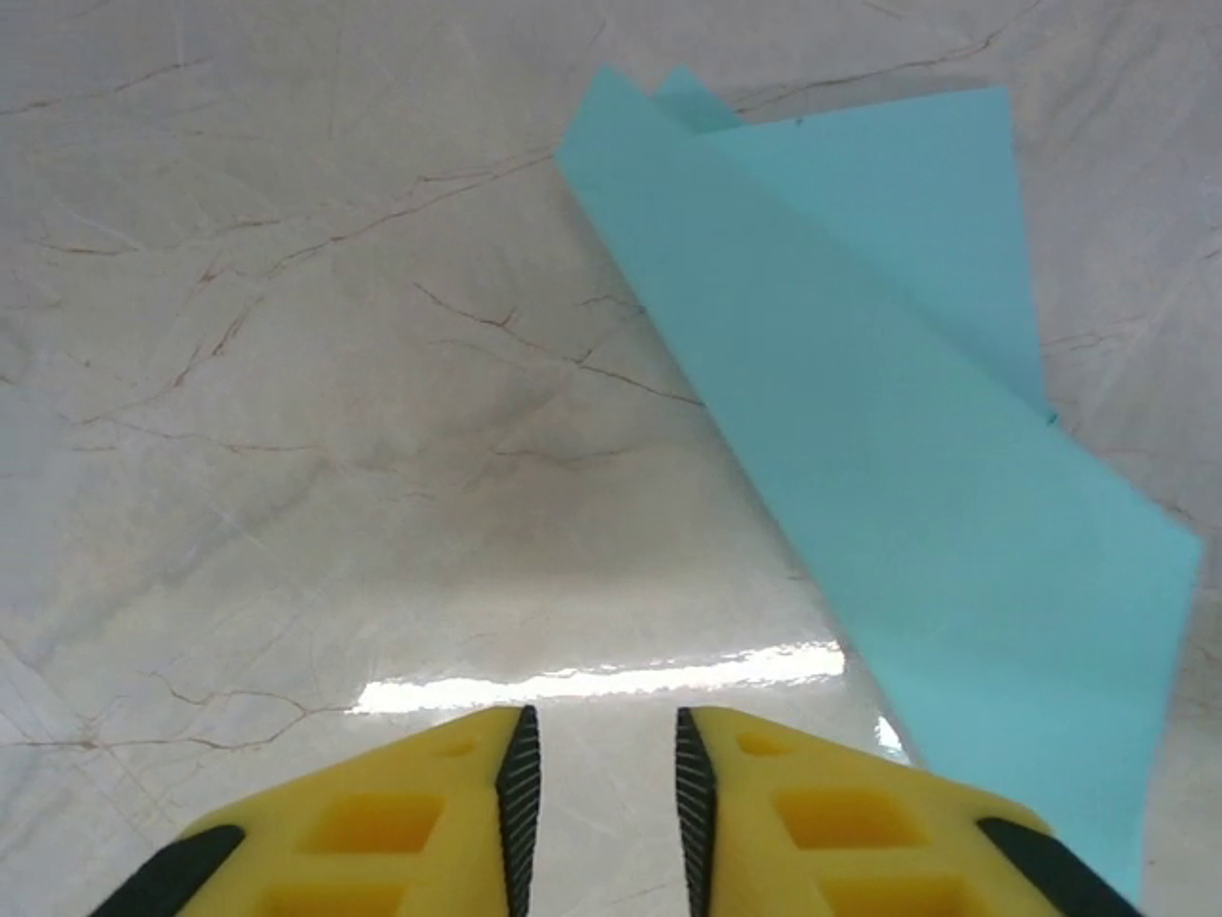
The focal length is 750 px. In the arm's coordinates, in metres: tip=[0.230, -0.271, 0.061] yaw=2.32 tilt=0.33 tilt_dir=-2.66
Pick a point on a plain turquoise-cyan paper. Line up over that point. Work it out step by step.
Plain turquoise-cyan paper: at (1007, 583)
Going straight down, the gripper lands at: (581, 617)
Error right in the image ≈ 0.081 m
Error up in the image ≈ 0.005 m
Image right, in the arm's axes = (cos(yaw), sin(yaw)) = (cos(2.32), sin(2.32)) = (-0.681, 0.732)
Image up, in the arm's axes = (-sin(yaw), cos(yaw)) = (-0.732, -0.681)
Move = error right × image right + error up × image up = 0.081 × (-0.681, 0.732) + 0.005 × (-0.732, -0.681) = (-0.059, 0.056) m
Goal = tip + move = (0.230, -0.271) + (-0.059, 0.056) = (0.171, -0.215) m
Distance to move = √((-0.059)² + 0.056²) = 0.081 m
Lined up before the move (within 0.02 m)? 0.081 ≥ 0.02, so no
